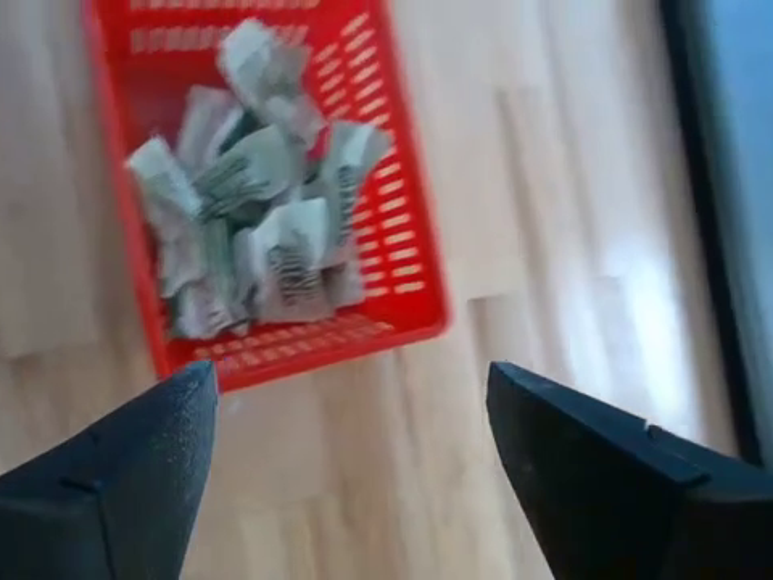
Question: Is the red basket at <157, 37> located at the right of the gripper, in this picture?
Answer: no

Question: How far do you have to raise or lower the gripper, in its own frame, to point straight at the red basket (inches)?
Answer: 3 up

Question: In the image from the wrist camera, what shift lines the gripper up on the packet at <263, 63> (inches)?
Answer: 1 left; 3 up

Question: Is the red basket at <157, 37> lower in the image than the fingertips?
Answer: no

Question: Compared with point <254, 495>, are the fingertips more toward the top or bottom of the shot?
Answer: top

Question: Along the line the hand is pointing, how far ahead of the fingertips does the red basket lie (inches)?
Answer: 5

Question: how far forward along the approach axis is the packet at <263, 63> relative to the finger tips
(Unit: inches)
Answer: 5

